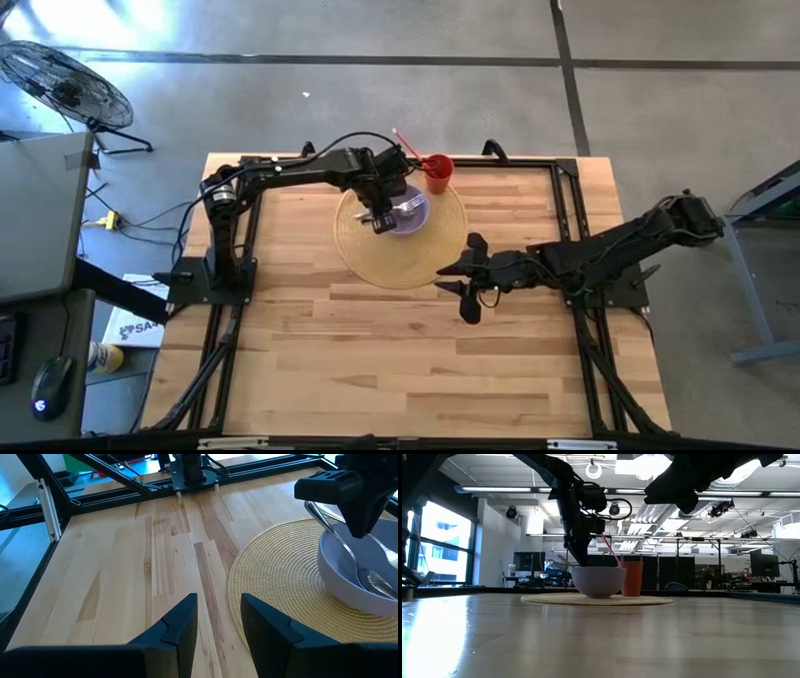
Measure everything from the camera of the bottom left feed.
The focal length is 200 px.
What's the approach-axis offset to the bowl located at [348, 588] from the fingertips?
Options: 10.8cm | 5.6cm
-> 10.8cm
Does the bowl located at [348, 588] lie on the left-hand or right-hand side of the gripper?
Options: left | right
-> right
